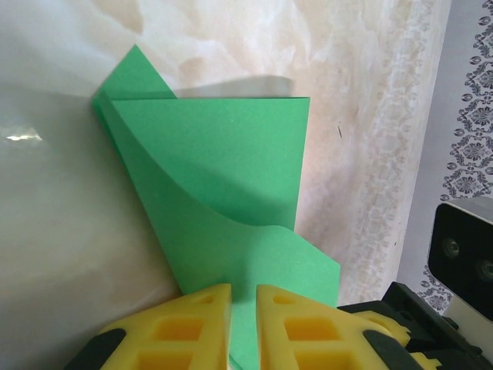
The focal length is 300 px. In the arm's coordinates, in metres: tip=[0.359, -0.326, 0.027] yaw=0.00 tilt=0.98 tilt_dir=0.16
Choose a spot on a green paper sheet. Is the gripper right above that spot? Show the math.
Green paper sheet: pixel (212, 165)
Where the gripper would land: (236, 294)
Offset right in the picture: about -0.004 m
Offset up in the picture: about 0.042 m
Picture right, in the arm's axes = (cos(yaw), sin(yaw)) = (cos(0.00), sin(0.00)) = (1.000, 0.000)
Picture up, in the arm's axes = (-sin(yaw), cos(yaw)) = (0.000, 1.000)
Move = offset right * picture right + offset up * picture up = -0.004 * (1.000, 0.000) + 0.042 * (0.000, 1.000) = (-0.004, 0.042) m
Target = tip + move = (0.359, -0.326) + (-0.004, 0.042) = (0.355, -0.284) m
Length of the move = sqrt((-0.004)^2 + 0.042^2) = 0.042 m
Lined up (within 0.02 m)? 0.042 >= 0.02, so no
